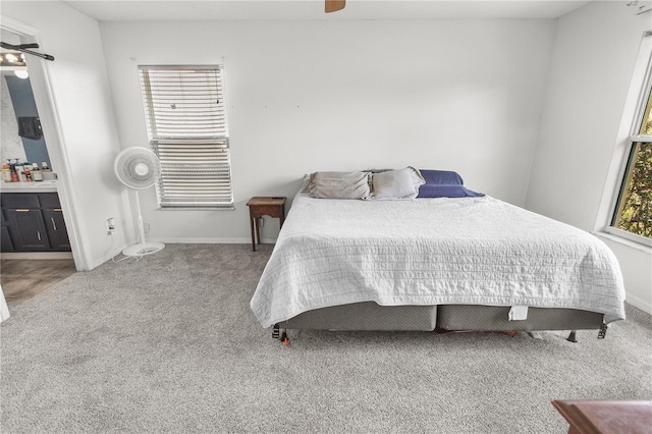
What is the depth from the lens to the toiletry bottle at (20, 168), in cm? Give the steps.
Edges: (18, 158), (21, 182)
True span across the line of sight: about 24.4 cm
Span in the image = sqrt((21 - 18)^2 + (182 - 158)^2) = 24 px
Focal length: about 280 px
Distance from the camera = focal length * true span / span in the image = 280 * 24.4 / 24 = 284.7 cm
